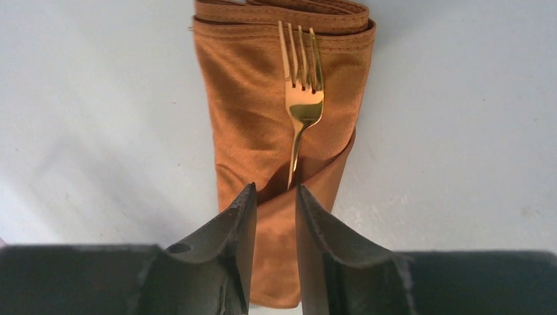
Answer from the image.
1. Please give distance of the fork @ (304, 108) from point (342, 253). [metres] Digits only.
0.100
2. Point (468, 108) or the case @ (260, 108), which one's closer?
point (468, 108)
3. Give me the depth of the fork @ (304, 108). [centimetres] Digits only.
15.6
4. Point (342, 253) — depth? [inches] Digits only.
2.7
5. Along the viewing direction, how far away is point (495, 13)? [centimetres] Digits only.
11.6
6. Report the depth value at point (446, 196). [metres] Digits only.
0.165
